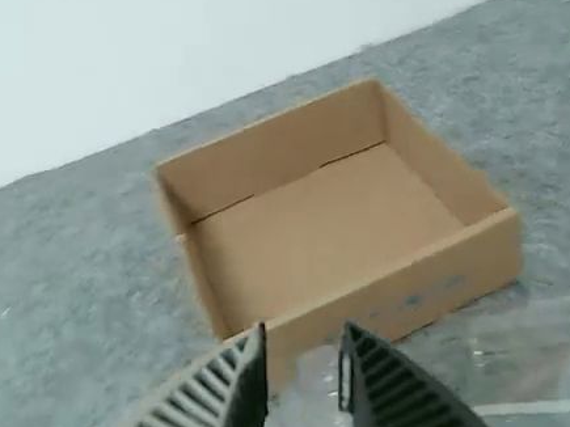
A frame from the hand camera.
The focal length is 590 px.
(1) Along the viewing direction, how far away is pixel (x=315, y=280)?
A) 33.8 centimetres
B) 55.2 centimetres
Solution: A
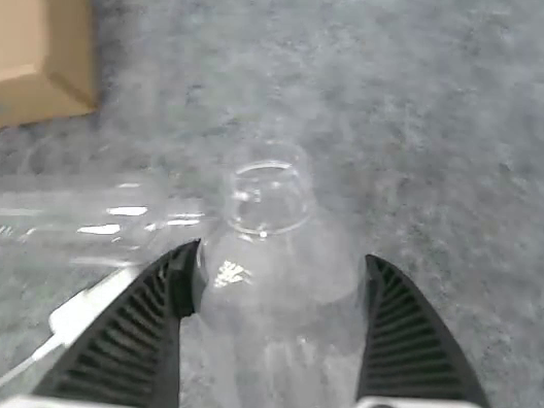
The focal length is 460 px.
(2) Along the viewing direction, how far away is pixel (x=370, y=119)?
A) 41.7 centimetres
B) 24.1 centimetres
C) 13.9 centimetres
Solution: B
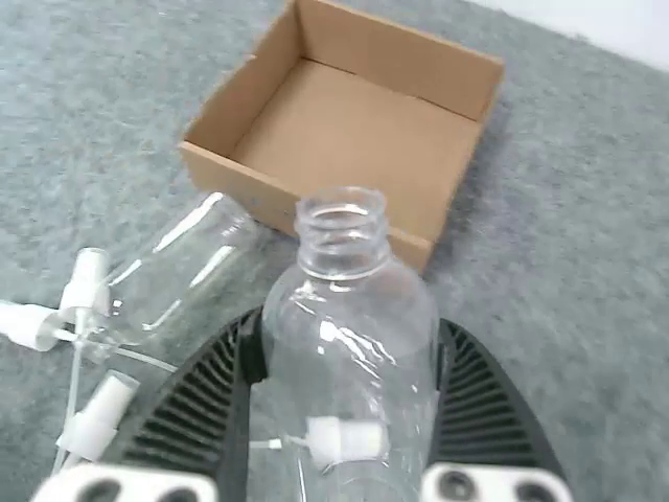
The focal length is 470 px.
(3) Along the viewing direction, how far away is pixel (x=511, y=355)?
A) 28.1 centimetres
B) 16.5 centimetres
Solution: A
